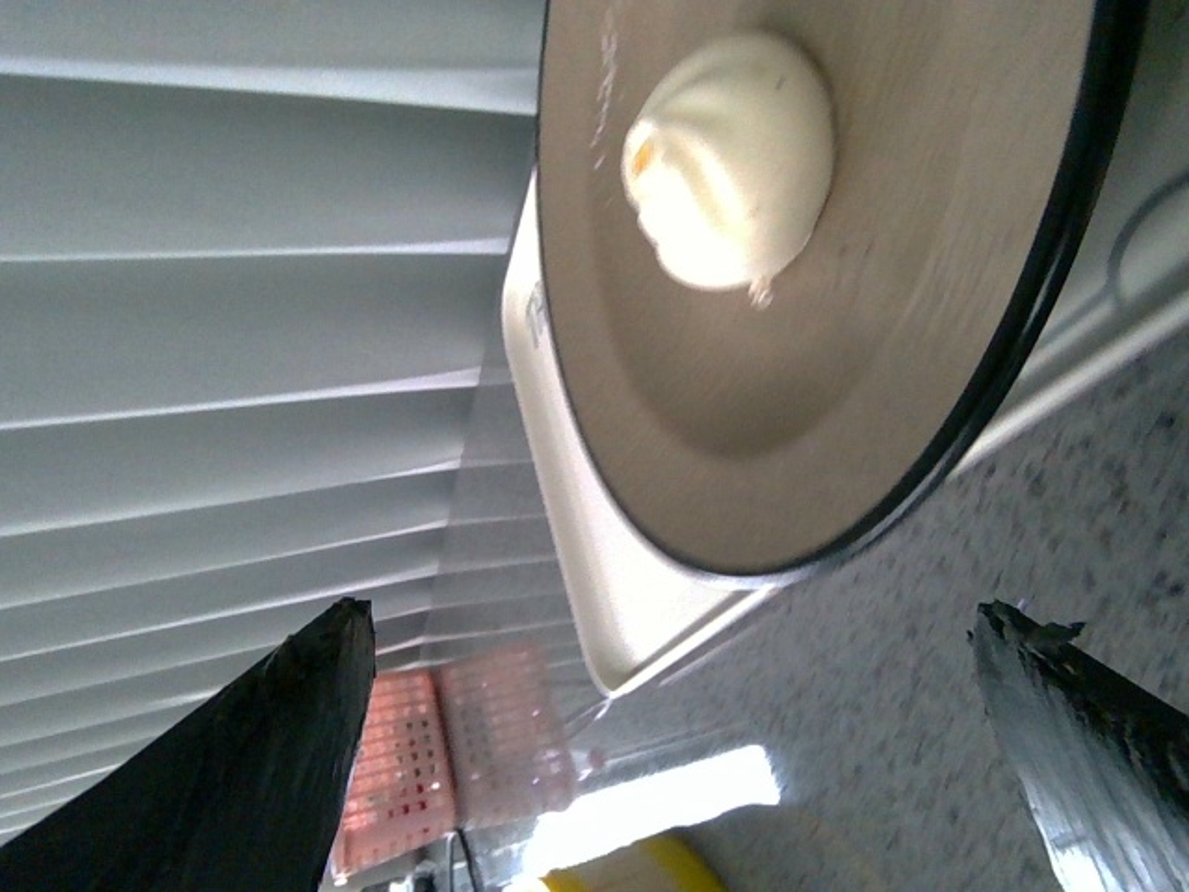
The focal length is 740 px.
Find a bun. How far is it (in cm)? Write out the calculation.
Pixel: (729, 157)
Edge pixels: (643, 106), (819, 214)
Size in pixels = √((819 - 643)² + (214 - 106)²) = 206 px
Real size ≈ 4.6 cm
Distance = focal length · real size / size in pixels = 740 · 4.6 / 206 = 16.5 cm
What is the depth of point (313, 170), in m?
0.445
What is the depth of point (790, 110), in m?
0.155
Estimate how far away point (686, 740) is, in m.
0.329
